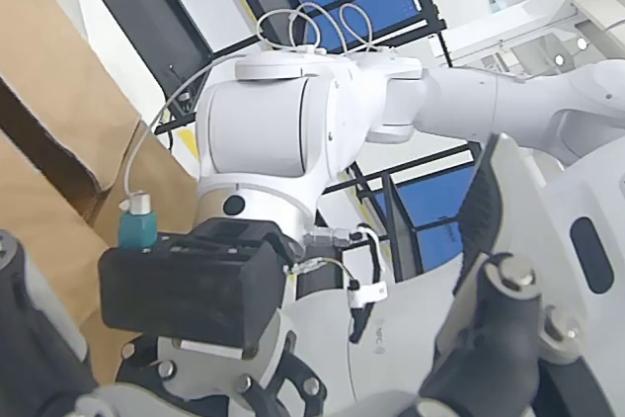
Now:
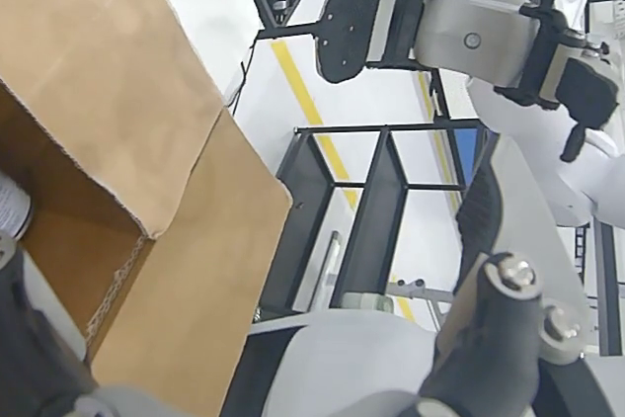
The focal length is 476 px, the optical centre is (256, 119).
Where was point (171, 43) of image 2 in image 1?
[93, 74]
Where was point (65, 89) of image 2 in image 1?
[30, 90]
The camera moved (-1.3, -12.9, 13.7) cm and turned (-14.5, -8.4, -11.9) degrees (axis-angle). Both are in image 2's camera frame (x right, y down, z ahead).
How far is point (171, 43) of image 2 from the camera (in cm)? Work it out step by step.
Match in image 1: (93, 74)
Lens distortion: small
Without the rotation = (93, 74) rotated by (14.5, 8.4, 11.9) degrees = (185, -76)
Disparity in y = -76 - 43 = -119 px
Pixels from centre = -76 - 119 = -195 px
Depth = (focal length · move down - pixels from centre · move ahead) / disparity = (476 · (-12.9) - (-195) · 13.7) / (-119) = (-6140.4 - (-2671.5)) / (-119) = -3468.9 / (-119) = 29.2 cm
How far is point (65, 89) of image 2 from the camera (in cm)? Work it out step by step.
Match in image 1: (30, 90)
Lens distortion: small
Without the rotation = (30, 90) rotated by (14.5, 8.4, 11.9) degrees = (123, -70)
Disparity in y = -70 - 89 = -159 px
Pixels from centre = -70 - 119 = -189 px
Depth = (focal length · move down - pixels from centre · move ahead) / disparity = (476 · (-12.9) - (-189) · 13.7) / (-159) = (-6140.4 - (-2589.3)) / (-159) = -3551.1 / (-159) = 22.3 cm
